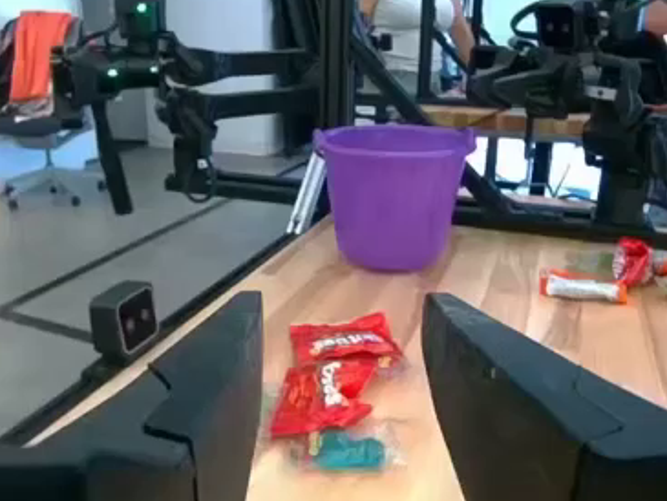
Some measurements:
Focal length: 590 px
depth of the spot at <388, 33> relative to the spot at <455, 331>, how much more
a) 1077 mm
b) 2143 mm
c) 542 mm
b) 2143 mm
what depth is the spot at <576, 311> at
a) 899 mm
b) 532 mm
b) 532 mm
How much more distant than the spot at <249, 353> is the spot at <322, 63>?
a) 318 mm
b) 690 mm
b) 690 mm
Checking: how far is the spot at <666, 392> from my camera right now?
a) 216 mm
b) 422 mm
b) 422 mm
Give me the range from the camera to the spot at <304, 266>.
a) 616 mm
b) 140 mm
c) 1293 mm
d) 294 mm
a) 616 mm
